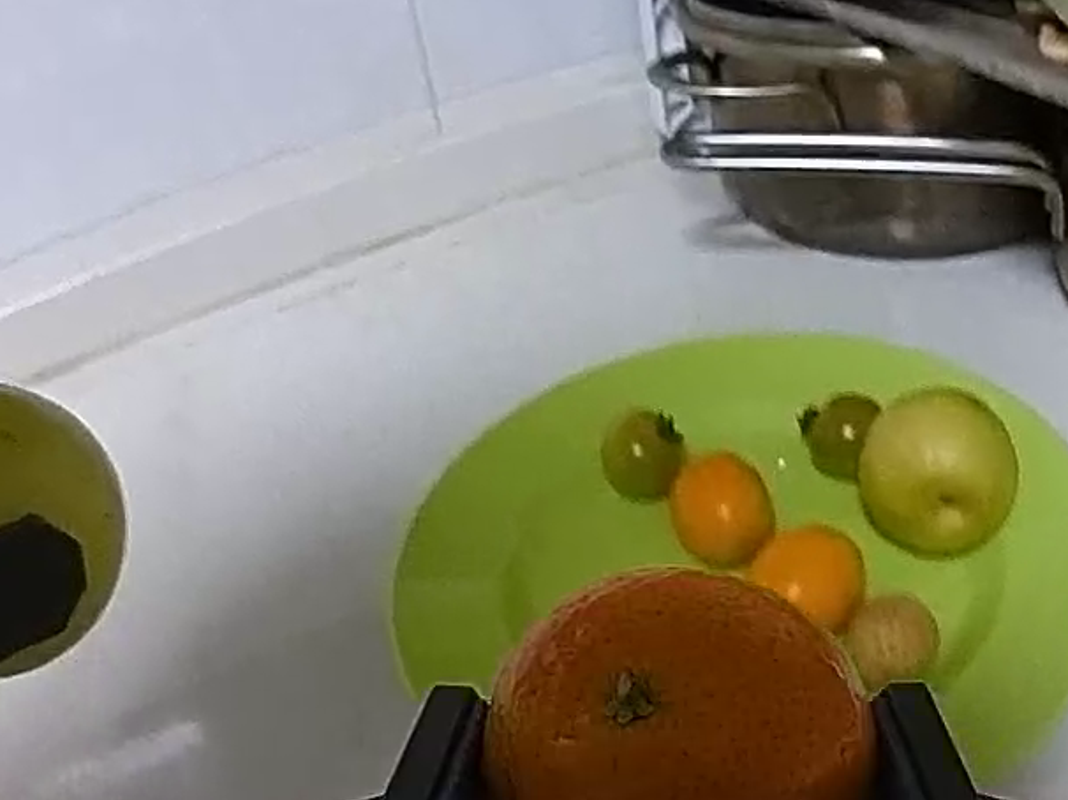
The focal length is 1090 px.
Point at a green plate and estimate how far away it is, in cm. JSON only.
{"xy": [483, 545], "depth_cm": 34.9}
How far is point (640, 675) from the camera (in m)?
0.101
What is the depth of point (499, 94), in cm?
57.6
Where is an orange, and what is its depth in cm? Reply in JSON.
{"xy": [679, 760], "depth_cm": 9.6}
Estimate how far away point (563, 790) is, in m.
0.098
